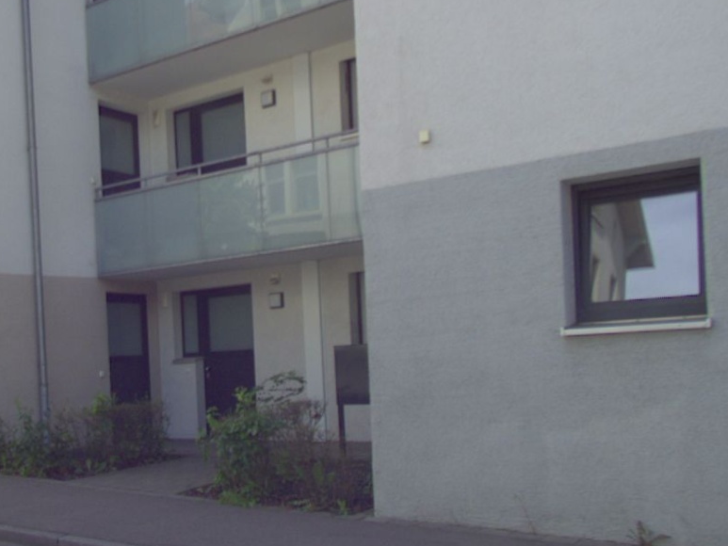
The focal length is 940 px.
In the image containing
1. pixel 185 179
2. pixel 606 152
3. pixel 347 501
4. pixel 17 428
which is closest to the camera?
pixel 606 152

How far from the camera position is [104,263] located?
13.5m

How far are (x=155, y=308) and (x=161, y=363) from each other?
0.87 metres

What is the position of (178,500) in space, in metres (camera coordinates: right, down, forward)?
(-1.68, 2.05, 8.48)

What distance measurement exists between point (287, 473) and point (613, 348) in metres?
3.69

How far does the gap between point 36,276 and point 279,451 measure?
5504mm

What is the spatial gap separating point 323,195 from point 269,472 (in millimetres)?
4037

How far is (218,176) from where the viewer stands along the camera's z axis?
41.0ft

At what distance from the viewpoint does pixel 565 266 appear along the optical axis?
24.1 ft

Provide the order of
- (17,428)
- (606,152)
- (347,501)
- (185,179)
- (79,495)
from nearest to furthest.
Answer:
(606,152)
(347,501)
(79,495)
(17,428)
(185,179)

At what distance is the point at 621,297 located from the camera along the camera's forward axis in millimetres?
7385

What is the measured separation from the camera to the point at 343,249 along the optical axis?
12417 mm

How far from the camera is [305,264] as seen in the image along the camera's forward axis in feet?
43.8

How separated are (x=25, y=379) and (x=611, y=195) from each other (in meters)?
7.81

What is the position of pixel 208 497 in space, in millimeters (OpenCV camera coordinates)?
(-1434, 2059, 8720)

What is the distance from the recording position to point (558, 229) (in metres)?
7.38

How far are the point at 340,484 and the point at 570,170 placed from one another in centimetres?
310

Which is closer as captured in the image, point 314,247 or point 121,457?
point 121,457

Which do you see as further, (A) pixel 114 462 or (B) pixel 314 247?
(B) pixel 314 247

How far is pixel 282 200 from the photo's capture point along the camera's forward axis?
39.6ft

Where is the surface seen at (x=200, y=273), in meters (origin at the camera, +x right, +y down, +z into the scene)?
(-2.43, -0.01, 14.01)

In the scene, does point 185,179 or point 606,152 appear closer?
point 606,152

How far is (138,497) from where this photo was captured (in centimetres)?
863
